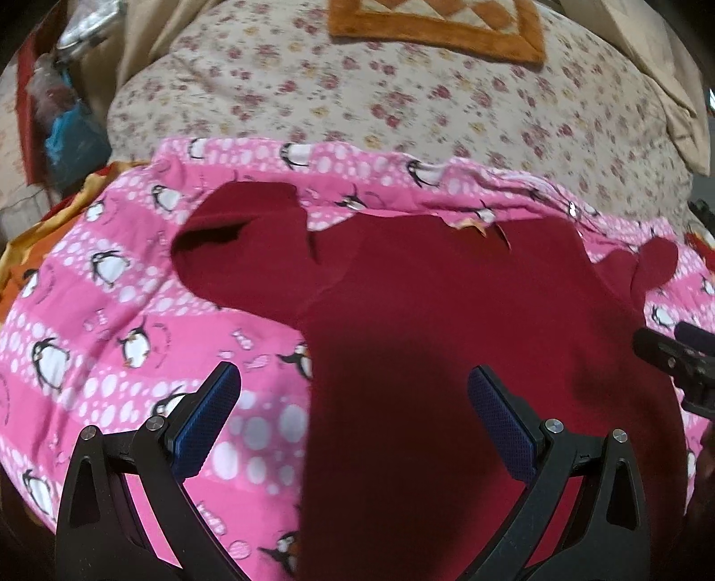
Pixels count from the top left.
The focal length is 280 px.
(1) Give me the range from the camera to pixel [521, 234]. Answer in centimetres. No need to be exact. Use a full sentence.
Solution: Looking through the camera, pixel [521, 234] is about 31 cm away.
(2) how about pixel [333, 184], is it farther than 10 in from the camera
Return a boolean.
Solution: True
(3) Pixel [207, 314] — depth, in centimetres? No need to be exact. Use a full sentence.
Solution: From the viewpoint of this photo, pixel [207, 314] is 23 cm away.
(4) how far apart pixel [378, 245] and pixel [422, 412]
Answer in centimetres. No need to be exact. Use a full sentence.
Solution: The vector from pixel [378, 245] to pixel [422, 412] has a length of 18 cm.
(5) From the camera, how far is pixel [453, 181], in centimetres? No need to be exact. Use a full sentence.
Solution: The range from the camera to pixel [453, 181] is 34 cm.
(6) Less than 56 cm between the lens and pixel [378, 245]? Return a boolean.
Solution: True
